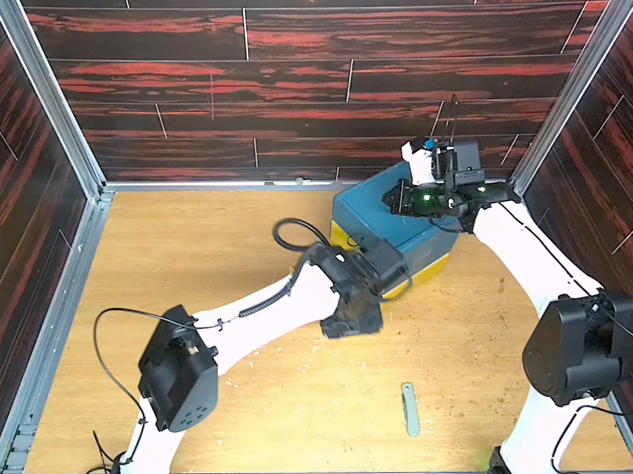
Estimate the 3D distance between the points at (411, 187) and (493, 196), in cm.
17.7
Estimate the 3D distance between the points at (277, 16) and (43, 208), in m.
0.675
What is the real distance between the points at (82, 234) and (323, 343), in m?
0.710
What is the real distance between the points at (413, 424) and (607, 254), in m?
0.537
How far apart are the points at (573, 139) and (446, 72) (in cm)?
36.0
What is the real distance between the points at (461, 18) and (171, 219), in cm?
81.8
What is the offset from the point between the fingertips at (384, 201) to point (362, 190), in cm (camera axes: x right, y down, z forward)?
-4.1, -2.5, 1.5
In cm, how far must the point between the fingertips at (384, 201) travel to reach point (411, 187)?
10.6
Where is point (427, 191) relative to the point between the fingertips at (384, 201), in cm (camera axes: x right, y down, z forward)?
4.8, -1.0, -12.9
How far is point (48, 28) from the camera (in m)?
0.910
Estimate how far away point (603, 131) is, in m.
0.933
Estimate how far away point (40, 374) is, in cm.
92.8
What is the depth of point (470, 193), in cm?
65.5
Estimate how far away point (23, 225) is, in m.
0.953
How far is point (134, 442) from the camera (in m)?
0.596
